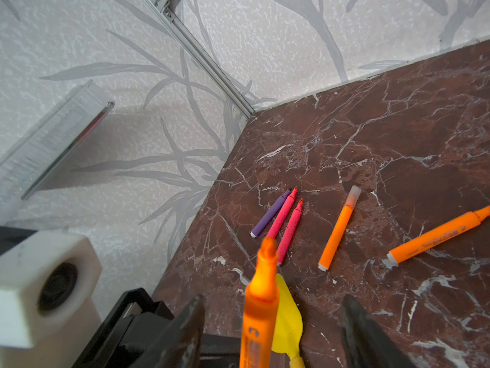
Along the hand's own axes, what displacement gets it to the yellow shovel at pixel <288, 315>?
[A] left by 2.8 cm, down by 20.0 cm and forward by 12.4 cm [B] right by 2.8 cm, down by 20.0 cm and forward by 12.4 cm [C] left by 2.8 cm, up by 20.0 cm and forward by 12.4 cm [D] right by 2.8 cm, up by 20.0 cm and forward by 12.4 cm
B
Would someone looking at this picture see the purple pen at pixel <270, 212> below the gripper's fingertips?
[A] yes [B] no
B
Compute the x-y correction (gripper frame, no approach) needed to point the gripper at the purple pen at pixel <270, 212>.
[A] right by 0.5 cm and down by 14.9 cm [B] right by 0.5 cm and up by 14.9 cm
A
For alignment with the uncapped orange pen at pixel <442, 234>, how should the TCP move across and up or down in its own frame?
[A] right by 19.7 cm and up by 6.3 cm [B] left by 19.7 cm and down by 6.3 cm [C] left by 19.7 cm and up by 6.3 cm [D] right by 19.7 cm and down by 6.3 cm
D
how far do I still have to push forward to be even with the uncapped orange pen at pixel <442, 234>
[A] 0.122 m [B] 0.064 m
A
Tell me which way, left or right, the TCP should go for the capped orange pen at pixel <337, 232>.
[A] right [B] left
A
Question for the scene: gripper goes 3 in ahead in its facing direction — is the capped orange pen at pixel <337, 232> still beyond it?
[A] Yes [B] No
A
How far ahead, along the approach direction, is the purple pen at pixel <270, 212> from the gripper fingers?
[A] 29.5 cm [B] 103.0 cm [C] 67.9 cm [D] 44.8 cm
A
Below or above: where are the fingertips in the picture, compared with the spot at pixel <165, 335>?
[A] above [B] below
A
